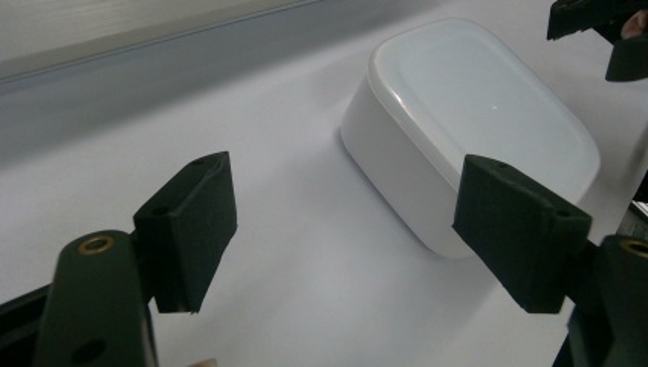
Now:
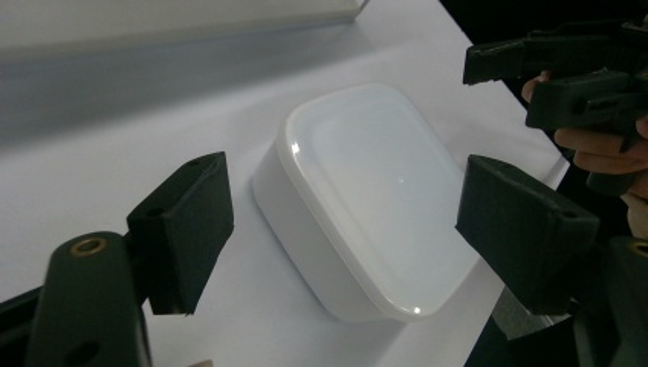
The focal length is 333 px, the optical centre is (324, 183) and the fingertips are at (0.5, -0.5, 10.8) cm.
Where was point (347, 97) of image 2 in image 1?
[428, 32]
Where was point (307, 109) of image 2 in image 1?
[392, 45]
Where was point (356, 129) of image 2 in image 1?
[442, 60]
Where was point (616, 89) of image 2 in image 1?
out of view
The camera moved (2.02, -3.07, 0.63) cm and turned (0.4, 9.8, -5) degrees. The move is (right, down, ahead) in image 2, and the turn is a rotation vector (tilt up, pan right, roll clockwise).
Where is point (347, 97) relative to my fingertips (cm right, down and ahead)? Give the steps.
In image 1: (428, 32)
Lens distortion: small
Without the rotation = (428, 32) rotated by (-0.4, -9.8, 5) degrees = (380, 48)
Shift in y = 48 − 97 = -49 px
Pixels from centre = 48 − 183 = -135 px
Depth = (focal length × move down − pixels from centre × move ahead) / shift = (333 × (-3.07) − (-135) × 0.63) / (-49) = (-1022.31 − (-85.05)) / (-49) = -937.26 / (-49) = 19.1 cm
Right of the camera = (x − centre x) × depth / focal length = (347 − 324) × 19.1 / 333 = 1.3 cm
Down from the camera = (y − centre y) × depth / focal length = (97 − 183) × 19.1 / 333 = -4.9 cm
Offset = (right, down, depth) − fingertips = (1.3, -4.9, 19.1) − (0.5, -0.5, 10.8) = (0.8, -4.4, 8.3) cm
Is that point where the fingertips would close? no
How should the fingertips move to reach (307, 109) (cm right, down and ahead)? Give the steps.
In image 1: (392, 45)
Lens distortion: small
Without the rotation = (392, 45) rotated by (-0.4, -9.8, 5) degrees = (345, 55)
Shift in y = 55 − 109 = -54 px
Pixels from centre = 55 − 183 = -128 px
Depth = (focal length × move down − pixels from centre × move ahead) / shift = (333 × (-3.07) − (-128) × 0.63) / (-54) = (-1022.31 − (-80.64)) / (-54) = -941.67 / (-54) = 17.4 cm
Right of the camera = (x − centre x) × depth / focal length = (307 − 324) × 17.4 / 333 = -0.9 cm
Down from the camera = (y − centre y) × depth / focal length = (109 − 183) × 17.4 / 333 = -3.9 cm
Offset = (right, down, depth) − fingertips = (-0.9, -3.9, 17.4) − (0.5, -0.5, 10.8) = (-1.4, -3.4, 6.6) cm
Is that point where the fingertips would close? no
